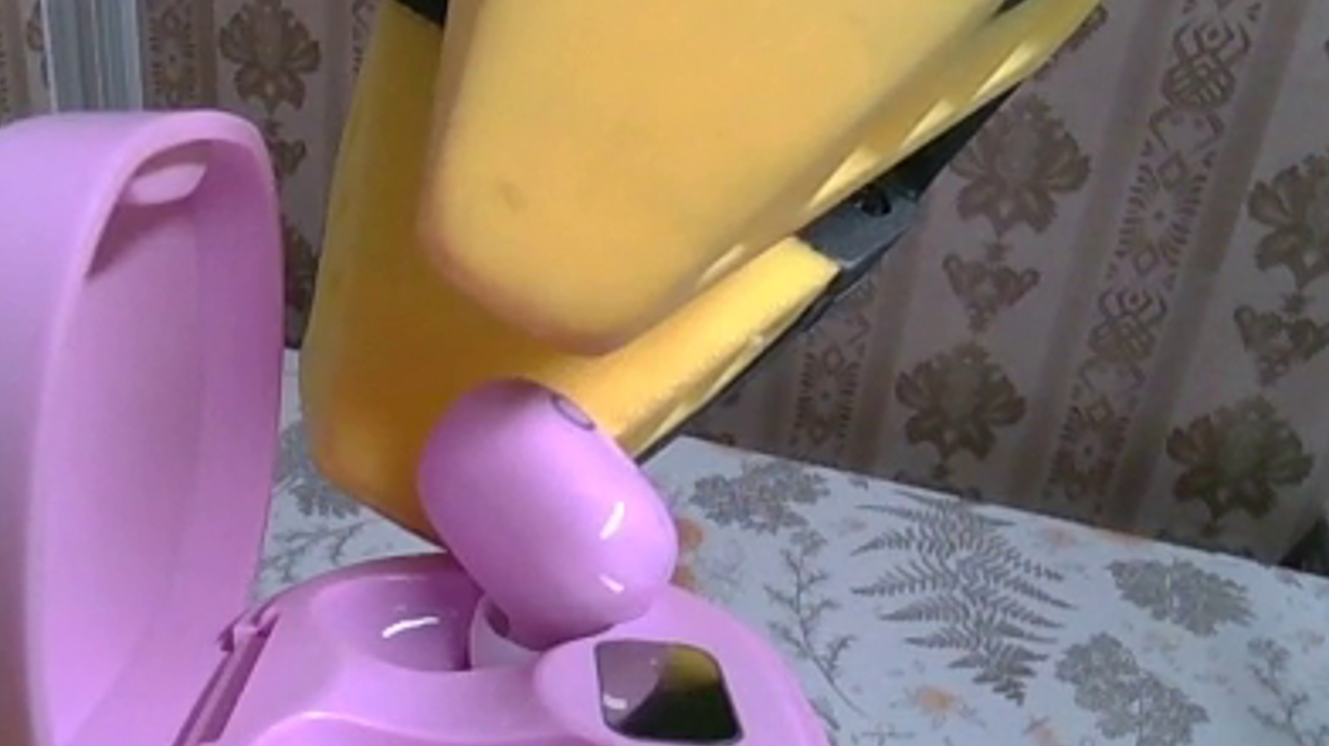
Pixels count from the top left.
(1) Could you tell me the width of the seated earbud at pixel (533, 493)? I need it in inches.
Solution: 0.6 in
(2) Between the lid at pixel (116, 425) and the seated earbud at pixel (533, 493), how far is it? I need it in inches.
Solution: 1.2 in
